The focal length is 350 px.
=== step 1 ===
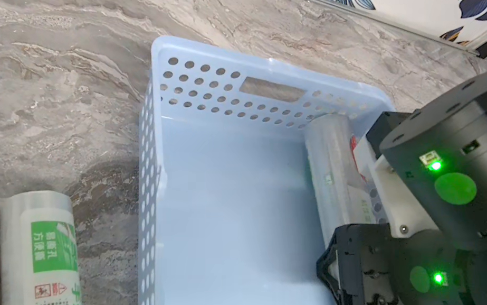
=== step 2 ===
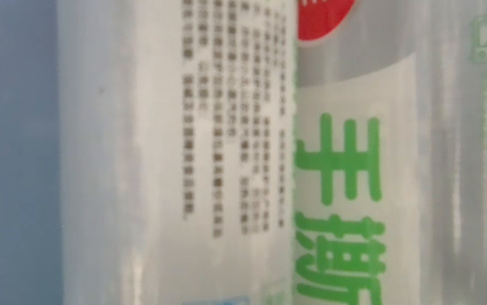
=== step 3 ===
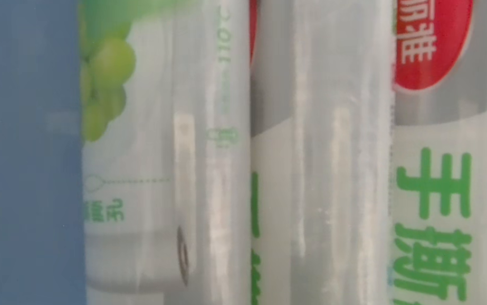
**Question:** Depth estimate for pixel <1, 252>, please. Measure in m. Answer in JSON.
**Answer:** {"result_m": 0.100}

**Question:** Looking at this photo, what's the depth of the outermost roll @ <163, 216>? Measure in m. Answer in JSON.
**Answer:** {"result_m": 0.083}

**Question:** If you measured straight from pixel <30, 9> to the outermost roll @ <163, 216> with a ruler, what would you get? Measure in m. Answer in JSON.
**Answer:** {"result_m": 0.078}

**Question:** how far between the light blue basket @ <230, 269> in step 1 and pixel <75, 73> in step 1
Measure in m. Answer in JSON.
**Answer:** {"result_m": 0.226}

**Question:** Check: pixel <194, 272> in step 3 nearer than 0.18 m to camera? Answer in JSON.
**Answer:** {"result": true}

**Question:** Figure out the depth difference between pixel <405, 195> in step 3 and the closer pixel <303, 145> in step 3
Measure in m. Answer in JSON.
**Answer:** {"result_m": 0.020}

